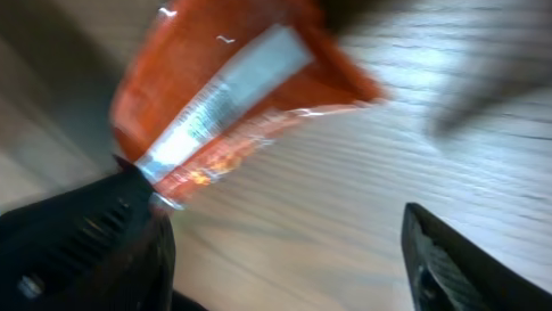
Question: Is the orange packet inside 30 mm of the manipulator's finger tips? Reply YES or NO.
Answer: NO

